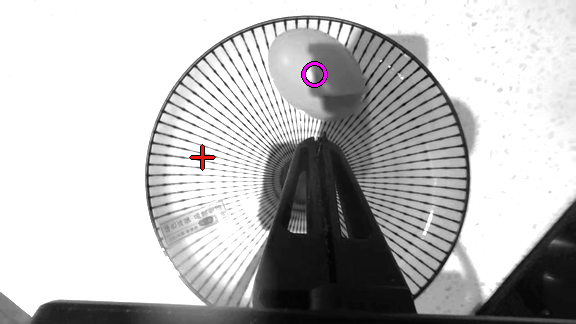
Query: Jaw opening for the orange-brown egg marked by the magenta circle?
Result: About 4.1 cm, judging by the image.
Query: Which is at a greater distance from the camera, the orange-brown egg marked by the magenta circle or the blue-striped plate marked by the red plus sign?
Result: The farther one is the blue-striped plate.
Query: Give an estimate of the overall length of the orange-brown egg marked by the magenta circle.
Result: I make the orange-brown egg marked by the magenta circle about 5.8 cm.
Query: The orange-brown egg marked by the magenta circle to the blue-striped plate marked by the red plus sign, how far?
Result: ~8.5 cm
